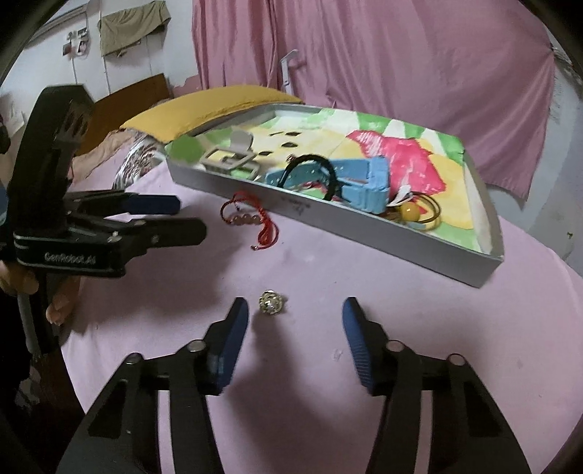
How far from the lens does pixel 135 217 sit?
202mm

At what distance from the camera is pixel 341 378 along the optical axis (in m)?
0.105

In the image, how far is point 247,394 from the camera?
0.100 m

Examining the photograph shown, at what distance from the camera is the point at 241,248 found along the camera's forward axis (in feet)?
0.551

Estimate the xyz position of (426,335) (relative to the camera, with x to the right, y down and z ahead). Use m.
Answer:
(0.084, 0.056, 0.115)

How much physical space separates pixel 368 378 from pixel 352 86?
1367mm

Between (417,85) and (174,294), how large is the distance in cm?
126.2

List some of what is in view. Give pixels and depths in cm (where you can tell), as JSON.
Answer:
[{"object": "small gold earring", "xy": [270, 303], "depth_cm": 13.2}, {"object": "black hair tie", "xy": [312, 170]}, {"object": "yellow-and-patterned pillow", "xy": [219, 106], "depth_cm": 54.5}, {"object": "blue clip", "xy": [359, 182]}, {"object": "yellow-bead tie", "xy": [410, 210]}, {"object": "grey tray", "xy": [401, 233], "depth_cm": 13.4}]

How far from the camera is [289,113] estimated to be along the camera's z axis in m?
0.355

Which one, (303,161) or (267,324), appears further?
(303,161)

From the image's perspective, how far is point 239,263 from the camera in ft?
0.520

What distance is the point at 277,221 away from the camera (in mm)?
184

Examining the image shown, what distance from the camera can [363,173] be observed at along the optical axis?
7.81 inches

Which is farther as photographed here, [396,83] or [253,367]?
[396,83]

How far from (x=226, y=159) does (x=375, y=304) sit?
18.8 cm

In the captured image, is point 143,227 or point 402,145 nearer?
point 143,227

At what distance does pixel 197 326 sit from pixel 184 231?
61 millimetres

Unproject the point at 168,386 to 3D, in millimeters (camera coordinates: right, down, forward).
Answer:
(-46, 51, 61)
